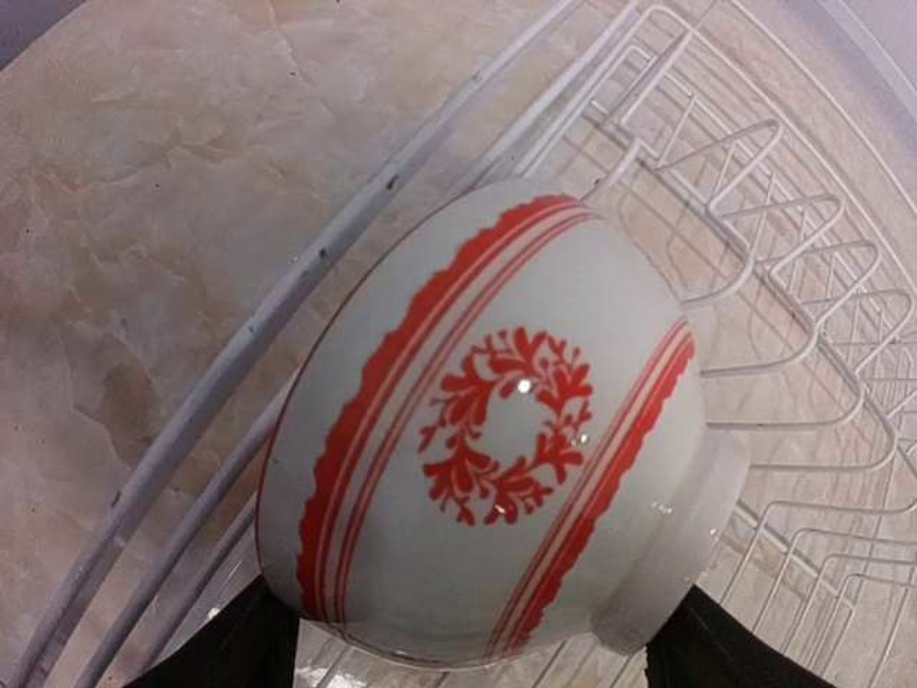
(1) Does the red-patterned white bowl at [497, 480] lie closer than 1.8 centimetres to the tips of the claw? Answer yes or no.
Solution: No.
